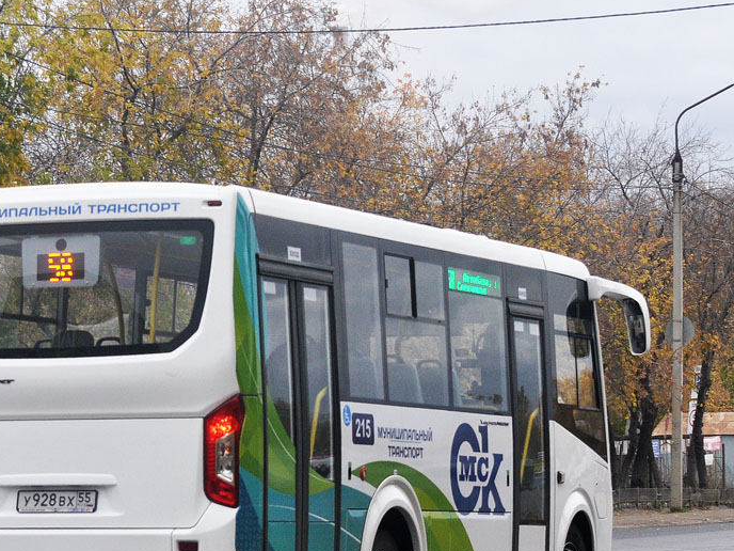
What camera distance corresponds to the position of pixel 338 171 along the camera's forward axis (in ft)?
132

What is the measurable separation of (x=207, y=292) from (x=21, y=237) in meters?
1.29

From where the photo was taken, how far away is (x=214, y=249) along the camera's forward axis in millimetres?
10139

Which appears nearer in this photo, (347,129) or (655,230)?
(347,129)

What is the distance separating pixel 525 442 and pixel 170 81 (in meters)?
19.6

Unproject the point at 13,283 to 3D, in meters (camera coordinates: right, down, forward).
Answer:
(-2.15, 0.05, 10.40)

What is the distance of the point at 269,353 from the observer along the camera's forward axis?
10309 millimetres

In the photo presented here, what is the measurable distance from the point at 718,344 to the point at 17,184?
3238 centimetres

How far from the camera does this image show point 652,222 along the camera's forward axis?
55887 mm

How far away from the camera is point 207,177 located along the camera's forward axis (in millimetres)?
31585

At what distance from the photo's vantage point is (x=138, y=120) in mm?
33165

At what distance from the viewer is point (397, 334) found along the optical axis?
12022 mm

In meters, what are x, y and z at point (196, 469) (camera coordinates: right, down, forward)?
(-0.97, 1.11, 9.83)

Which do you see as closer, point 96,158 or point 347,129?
point 96,158

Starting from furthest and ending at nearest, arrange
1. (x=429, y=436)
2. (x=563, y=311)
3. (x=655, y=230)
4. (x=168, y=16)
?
1. (x=655, y=230)
2. (x=168, y=16)
3. (x=563, y=311)
4. (x=429, y=436)

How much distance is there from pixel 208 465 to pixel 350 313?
197 cm

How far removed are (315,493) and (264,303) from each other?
126 centimetres

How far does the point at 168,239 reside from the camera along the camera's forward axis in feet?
33.7

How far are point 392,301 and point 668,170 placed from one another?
46.1 meters

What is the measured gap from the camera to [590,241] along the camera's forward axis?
47913 millimetres

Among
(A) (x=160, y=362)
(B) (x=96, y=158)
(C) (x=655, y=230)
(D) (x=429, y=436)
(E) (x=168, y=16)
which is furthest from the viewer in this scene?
(C) (x=655, y=230)

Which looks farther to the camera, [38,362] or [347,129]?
[347,129]

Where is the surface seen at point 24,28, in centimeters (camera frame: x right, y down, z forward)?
(-524, -377, 2621)
